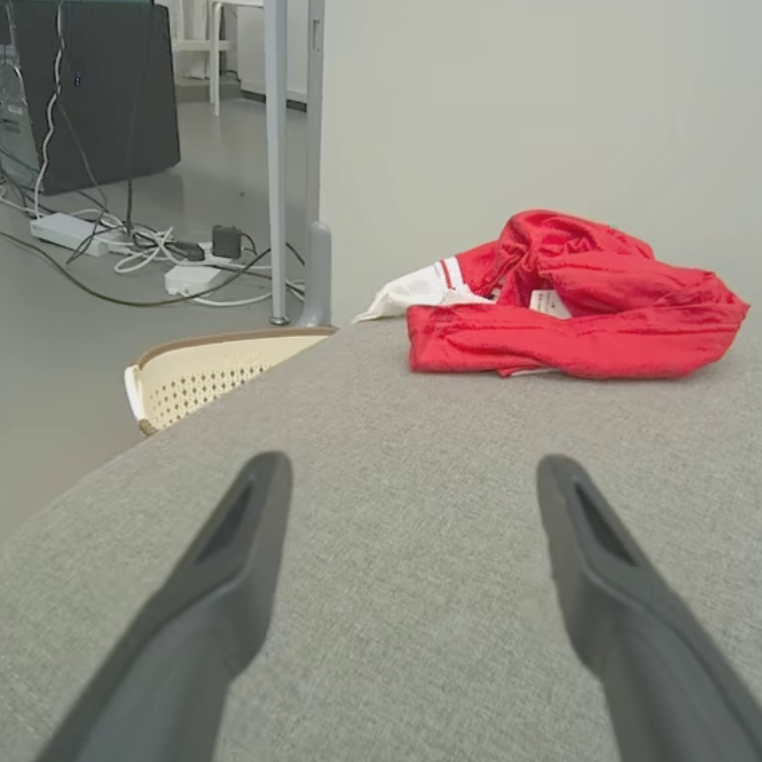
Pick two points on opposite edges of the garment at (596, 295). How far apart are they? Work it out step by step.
Real size ≈ 25.8 cm
Endpoints: (385, 288), (742, 300)
Size in the image = sqrt((742 - 385)^2 + (300 - 288)^2) = 357 px
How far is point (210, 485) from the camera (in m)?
0.296
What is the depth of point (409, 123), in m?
0.871
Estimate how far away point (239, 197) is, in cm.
186.2
